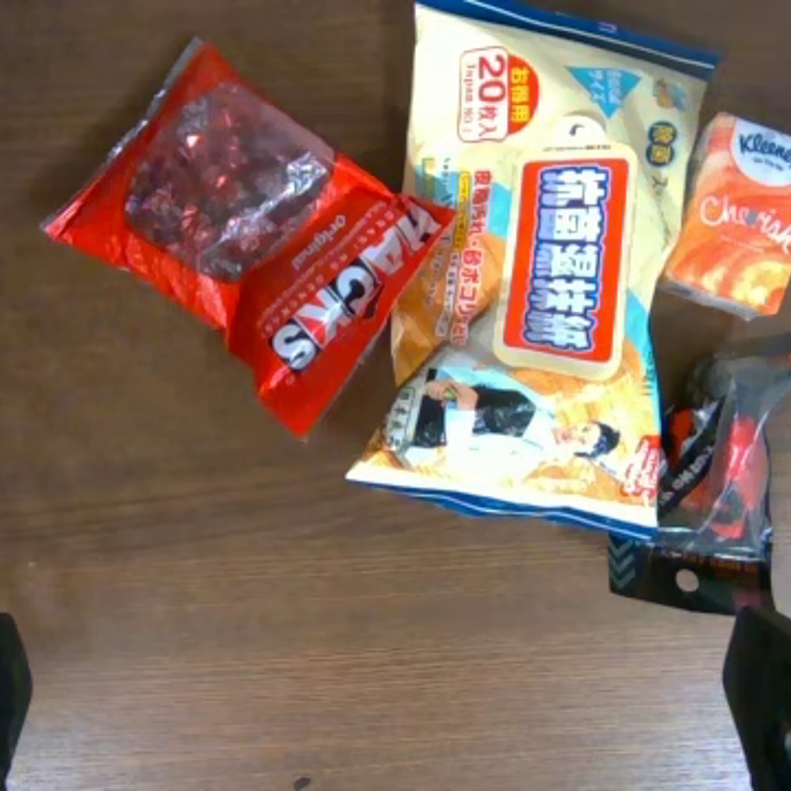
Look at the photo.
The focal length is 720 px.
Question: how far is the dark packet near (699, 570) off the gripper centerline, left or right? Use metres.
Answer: right: 0.143

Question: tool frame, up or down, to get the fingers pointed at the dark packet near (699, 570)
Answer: down

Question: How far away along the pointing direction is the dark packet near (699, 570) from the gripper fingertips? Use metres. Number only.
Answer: 0.181

